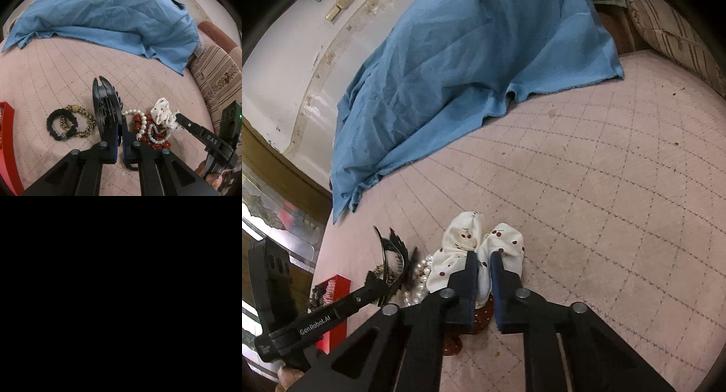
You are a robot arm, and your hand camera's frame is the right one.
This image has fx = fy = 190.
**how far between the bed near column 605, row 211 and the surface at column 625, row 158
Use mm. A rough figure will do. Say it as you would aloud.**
Sixty-one millimetres

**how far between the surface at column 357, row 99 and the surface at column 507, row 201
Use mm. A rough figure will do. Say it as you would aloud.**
Six hundred sixty-three millimetres

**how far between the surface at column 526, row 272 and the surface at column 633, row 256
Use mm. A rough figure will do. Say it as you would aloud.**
Eighty-seven millimetres

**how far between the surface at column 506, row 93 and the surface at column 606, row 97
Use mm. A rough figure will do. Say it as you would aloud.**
One hundred sixty-five millimetres

